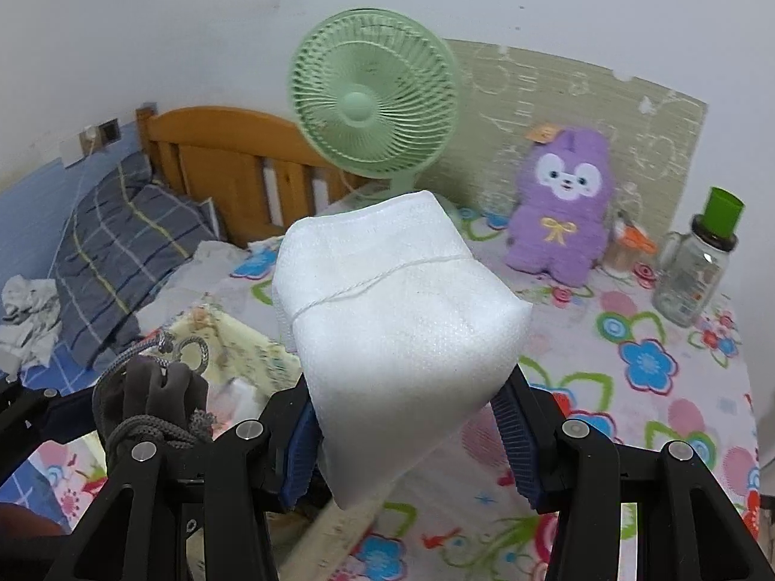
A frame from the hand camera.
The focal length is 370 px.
> Which is wider when you consider the real objects, the purple plush toy or the white towel at [406, 334]?
1. the white towel
2. the purple plush toy
2
> Getting the green desk fan to the green lid means moving it which way on screen, right or left?
1. left
2. right
2
> Which horizontal direction in the frame leads the white towel at [406, 334] to the green lid?
1. right
2. left
1
> To get to the green lid, which way along the depth axis does the white towel at [406, 334] move, closer to the camera or farther from it?
1. farther
2. closer
1
> Direction check: does moving the green desk fan to the purple plush toy mean going left or right in the image?
1. right
2. left
1
